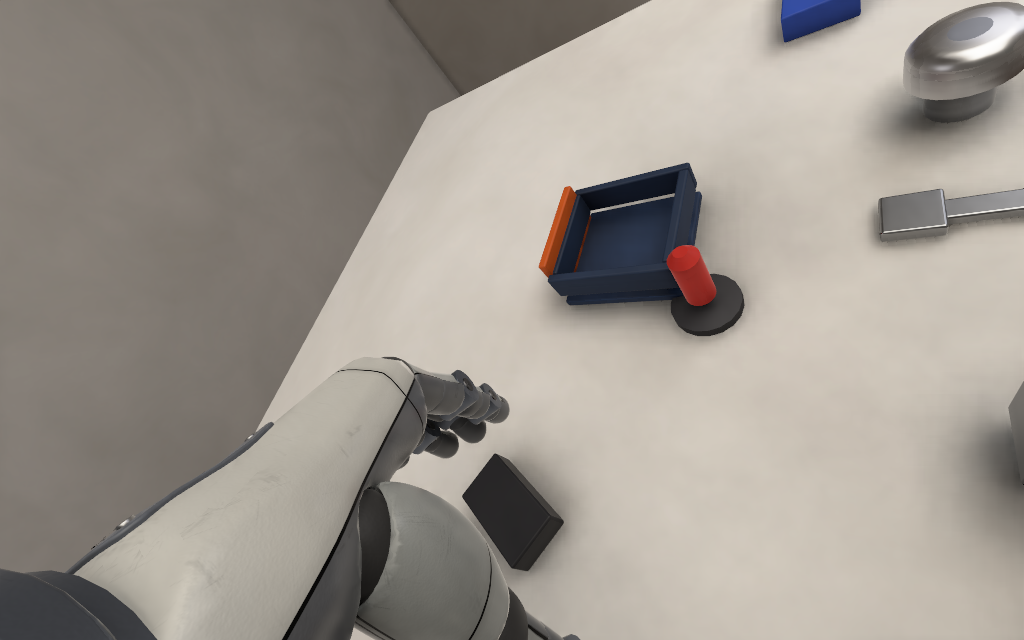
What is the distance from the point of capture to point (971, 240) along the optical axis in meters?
0.260

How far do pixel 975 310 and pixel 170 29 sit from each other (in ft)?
7.003

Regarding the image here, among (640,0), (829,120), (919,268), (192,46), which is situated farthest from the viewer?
(640,0)

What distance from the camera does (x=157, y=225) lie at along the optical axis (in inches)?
56.53

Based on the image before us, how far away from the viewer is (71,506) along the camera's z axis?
126.4cm

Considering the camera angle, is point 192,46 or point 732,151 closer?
point 732,151

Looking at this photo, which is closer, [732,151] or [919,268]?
[919,268]

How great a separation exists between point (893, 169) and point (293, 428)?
40.6cm

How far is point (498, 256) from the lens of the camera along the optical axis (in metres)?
0.527

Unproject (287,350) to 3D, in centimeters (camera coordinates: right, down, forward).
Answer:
(-91.2, 12.4, 175.0)

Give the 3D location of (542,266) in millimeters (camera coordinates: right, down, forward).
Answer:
(27, -47, 379)

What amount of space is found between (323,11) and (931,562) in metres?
2.482

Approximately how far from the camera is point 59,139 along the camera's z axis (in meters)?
1.264

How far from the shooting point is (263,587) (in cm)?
6.3

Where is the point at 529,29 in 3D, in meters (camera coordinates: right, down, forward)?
(0.085, -1.413, 2.097)

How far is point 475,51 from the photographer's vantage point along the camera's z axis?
2282 mm

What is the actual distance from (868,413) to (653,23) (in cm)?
57.9

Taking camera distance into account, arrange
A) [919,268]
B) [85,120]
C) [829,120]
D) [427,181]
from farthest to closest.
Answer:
[85,120]
[427,181]
[829,120]
[919,268]

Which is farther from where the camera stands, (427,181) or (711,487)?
(427,181)

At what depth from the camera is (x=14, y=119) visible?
1.198 metres

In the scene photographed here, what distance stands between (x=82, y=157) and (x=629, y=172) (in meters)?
1.683

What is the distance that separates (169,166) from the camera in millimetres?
1465

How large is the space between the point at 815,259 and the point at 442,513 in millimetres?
325
